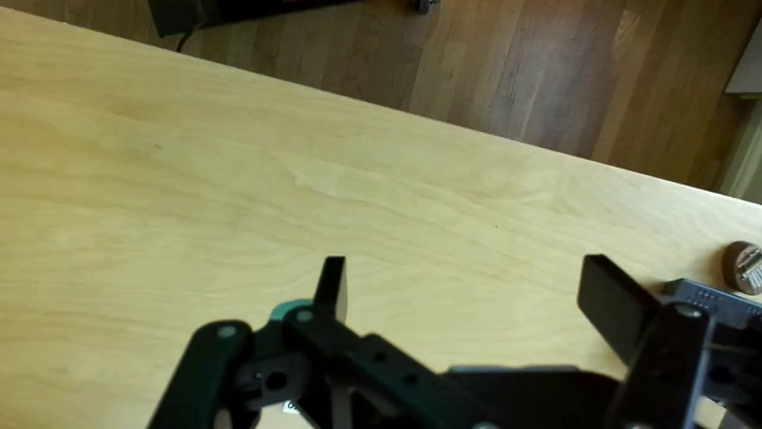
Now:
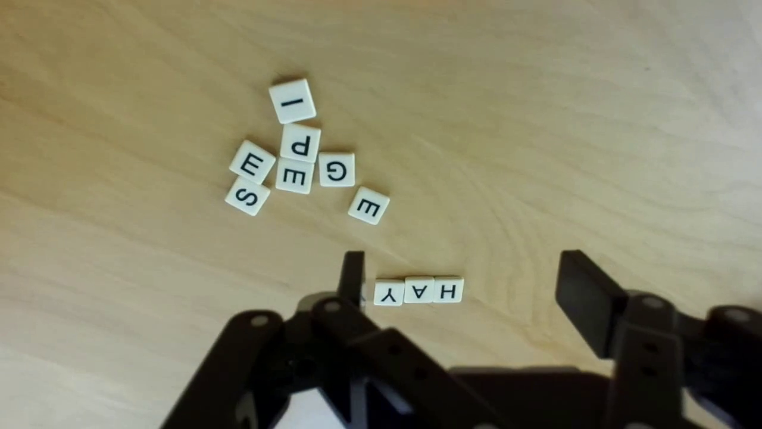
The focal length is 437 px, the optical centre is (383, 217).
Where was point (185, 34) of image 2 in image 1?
hidden
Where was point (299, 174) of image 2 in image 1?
hidden
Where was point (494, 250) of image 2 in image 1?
hidden
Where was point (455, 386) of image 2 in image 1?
on the gripper
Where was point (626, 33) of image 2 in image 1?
[443, 271]
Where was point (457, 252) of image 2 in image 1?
hidden
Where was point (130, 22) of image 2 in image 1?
hidden
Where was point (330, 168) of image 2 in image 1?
hidden
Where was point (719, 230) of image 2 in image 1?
[546, 328]
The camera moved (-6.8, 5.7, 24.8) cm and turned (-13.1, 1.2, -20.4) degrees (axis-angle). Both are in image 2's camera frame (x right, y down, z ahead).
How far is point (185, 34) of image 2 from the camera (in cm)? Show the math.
Same point in image 1: hidden, so can't triangulate
Estimated depth ≈ 20.0 cm
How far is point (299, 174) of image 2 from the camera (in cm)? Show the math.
Same point in image 1: hidden, so can't triangulate
Estimated depth ≈ 23.3 cm
